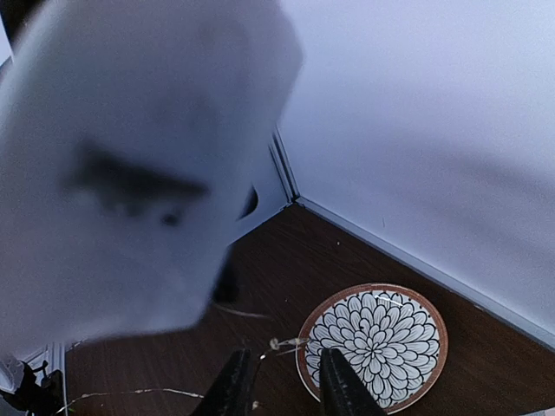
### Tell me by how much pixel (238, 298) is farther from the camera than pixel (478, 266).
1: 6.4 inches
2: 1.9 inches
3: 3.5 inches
1

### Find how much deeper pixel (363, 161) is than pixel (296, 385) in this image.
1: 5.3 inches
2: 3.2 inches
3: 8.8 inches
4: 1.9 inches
1

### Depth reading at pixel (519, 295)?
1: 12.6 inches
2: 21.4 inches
1

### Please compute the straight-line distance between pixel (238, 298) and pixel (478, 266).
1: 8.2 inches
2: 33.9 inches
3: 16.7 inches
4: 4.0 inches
3

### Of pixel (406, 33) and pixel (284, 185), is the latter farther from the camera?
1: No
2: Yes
2

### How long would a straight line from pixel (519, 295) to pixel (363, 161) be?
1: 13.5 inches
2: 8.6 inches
1

